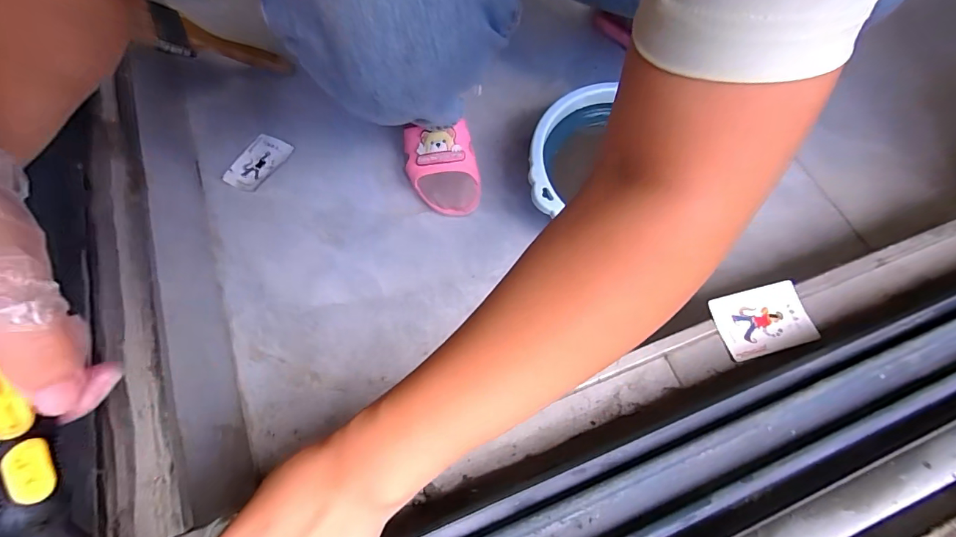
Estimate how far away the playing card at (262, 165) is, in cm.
58.4
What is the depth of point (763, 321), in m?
0.390
